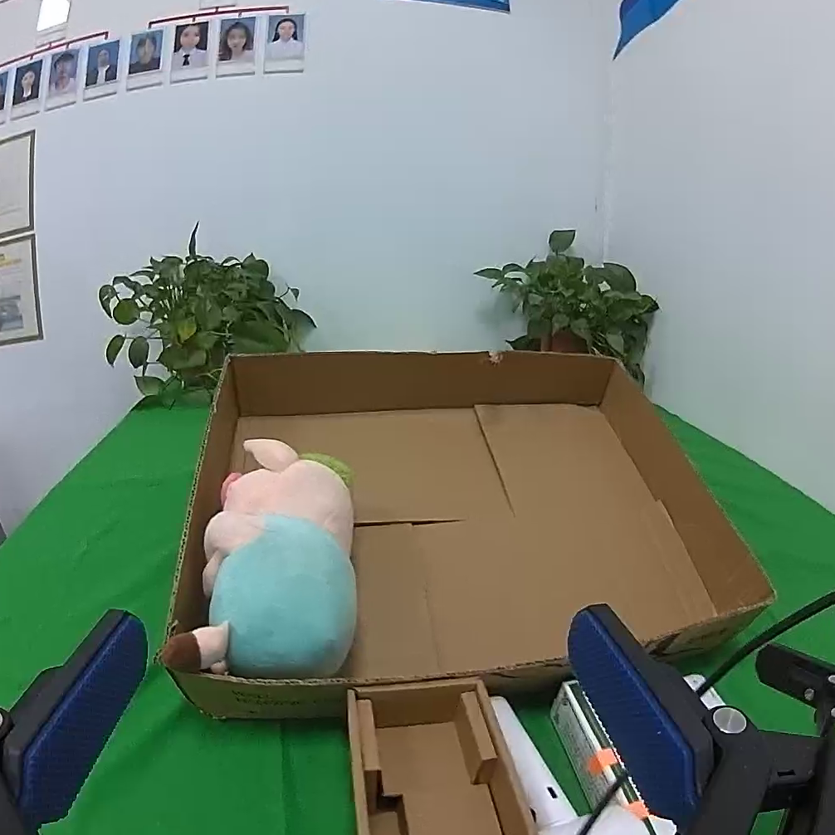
If the camera image were flipped horizontally, on which side of the potted plant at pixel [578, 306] would the plush pig appear, left or right? right
Would the potted plant have a smaller row number than the plush pig in an image array where row 0 is the top? yes
Which would survive longer if the image were gradually cropped from the right: the potted plant or the plush pig? the plush pig
Judging sizes from this photo as if everything were the same distance away, would you underestimate or overestimate the size of the potted plant relative to the plush pig? underestimate
If the photo were flipped upside down, which of the potted plant or the plush pig would end up nearer the bottom edge? the potted plant
